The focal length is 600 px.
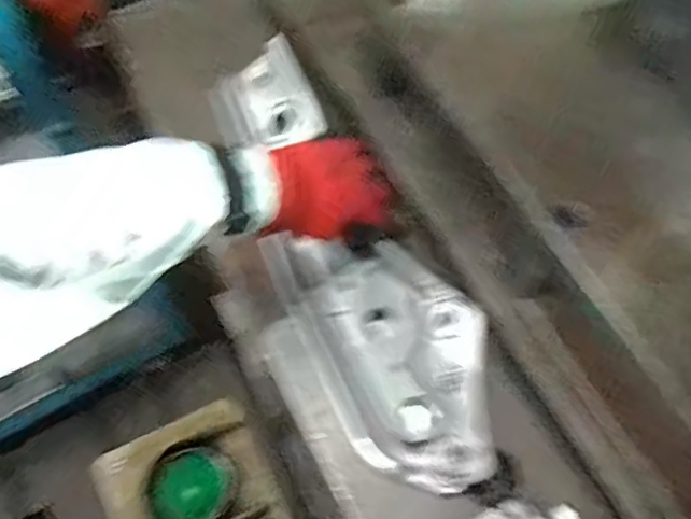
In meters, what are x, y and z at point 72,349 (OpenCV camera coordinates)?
(-0.609, 0.200, 1.337)

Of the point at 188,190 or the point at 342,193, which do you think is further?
the point at 342,193

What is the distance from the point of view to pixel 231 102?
61.5cm

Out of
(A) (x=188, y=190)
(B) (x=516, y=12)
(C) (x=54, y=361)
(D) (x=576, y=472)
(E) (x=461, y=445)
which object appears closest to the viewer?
(A) (x=188, y=190)

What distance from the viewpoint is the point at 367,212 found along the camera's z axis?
0.477m

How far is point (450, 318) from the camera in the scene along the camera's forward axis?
0.458m

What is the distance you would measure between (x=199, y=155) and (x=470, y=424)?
0.270 meters

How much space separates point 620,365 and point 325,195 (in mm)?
232

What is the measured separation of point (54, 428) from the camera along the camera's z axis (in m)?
1.366

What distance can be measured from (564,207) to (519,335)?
0.130 m

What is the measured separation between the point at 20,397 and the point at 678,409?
52.19 inches

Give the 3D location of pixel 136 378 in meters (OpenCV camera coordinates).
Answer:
(-0.493, 0.280, 1.412)

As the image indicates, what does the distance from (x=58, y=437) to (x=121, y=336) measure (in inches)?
10.57

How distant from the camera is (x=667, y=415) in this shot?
15.03 inches

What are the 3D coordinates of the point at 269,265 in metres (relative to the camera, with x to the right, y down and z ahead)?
(-0.069, 0.005, 0.546)

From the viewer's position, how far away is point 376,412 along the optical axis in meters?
0.475

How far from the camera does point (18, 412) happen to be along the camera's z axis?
131.7 cm

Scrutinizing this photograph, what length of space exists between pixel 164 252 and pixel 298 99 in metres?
0.263

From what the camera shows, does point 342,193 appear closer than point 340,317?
Yes

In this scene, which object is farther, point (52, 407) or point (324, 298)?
point (52, 407)

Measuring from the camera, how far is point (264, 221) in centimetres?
41.2

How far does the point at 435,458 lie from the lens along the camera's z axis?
1.452 feet

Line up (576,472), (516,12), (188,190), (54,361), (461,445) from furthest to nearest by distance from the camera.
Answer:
(54,361), (516,12), (576,472), (461,445), (188,190)
